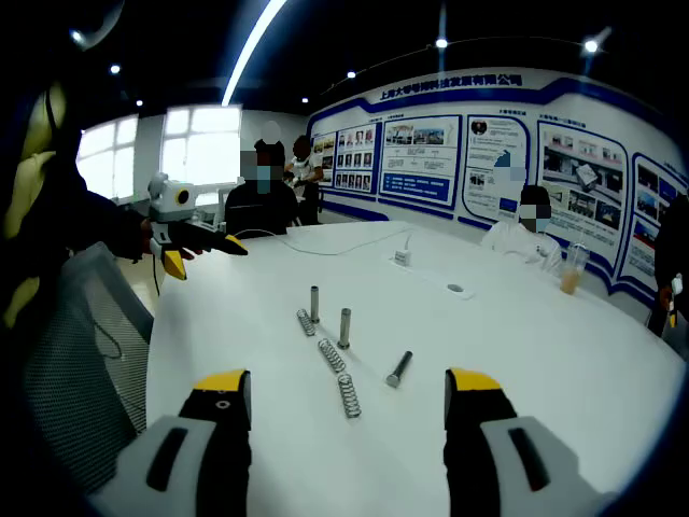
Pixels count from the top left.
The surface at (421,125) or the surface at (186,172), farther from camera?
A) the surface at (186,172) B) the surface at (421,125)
A) the surface at (186,172)
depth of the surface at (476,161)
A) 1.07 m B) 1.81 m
B) 1.81 m
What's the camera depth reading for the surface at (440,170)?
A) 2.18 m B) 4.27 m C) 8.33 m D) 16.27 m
A) 2.18 m
